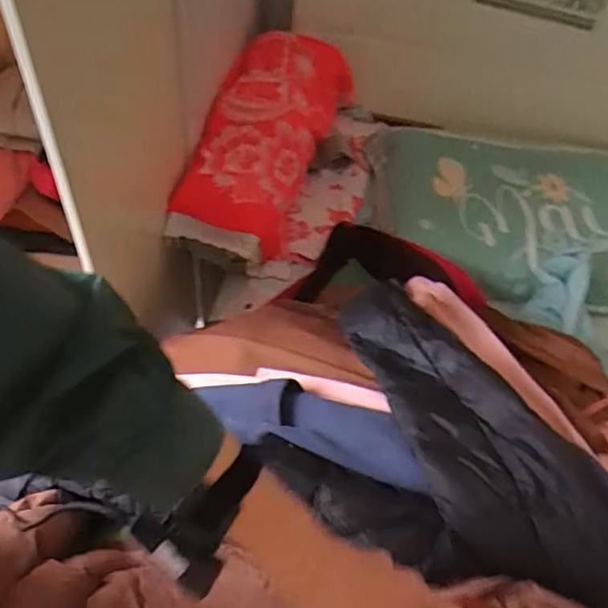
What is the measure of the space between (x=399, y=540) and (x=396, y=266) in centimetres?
66.1

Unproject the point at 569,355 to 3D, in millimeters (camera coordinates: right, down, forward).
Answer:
(427, 84, 959)

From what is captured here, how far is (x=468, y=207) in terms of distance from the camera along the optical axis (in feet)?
3.89

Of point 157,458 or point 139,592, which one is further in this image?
point 139,592

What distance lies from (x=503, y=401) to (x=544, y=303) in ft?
1.74

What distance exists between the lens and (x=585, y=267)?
112.5 cm

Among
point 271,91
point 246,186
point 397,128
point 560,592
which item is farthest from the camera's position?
point 397,128

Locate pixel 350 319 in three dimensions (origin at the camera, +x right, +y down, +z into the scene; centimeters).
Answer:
(7.0, 2.4, 89.0)

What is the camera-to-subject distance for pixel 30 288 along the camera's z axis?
336 millimetres

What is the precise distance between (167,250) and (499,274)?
643 mm

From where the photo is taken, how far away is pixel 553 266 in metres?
1.13

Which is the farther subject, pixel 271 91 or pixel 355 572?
pixel 271 91

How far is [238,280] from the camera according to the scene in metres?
1.17

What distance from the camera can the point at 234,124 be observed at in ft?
3.70

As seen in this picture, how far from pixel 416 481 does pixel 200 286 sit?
2.255 ft

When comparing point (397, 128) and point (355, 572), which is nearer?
point (355, 572)

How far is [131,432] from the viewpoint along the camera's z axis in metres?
0.36

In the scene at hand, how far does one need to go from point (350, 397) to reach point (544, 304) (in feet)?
1.78

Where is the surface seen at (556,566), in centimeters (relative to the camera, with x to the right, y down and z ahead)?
(24.3, 25.4, 56.2)

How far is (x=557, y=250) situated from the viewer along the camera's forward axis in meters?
1.14

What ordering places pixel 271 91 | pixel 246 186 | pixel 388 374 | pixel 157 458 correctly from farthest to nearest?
pixel 271 91 → pixel 246 186 → pixel 388 374 → pixel 157 458

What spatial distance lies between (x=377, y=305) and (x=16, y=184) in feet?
3.31

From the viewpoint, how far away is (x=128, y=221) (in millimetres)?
1117
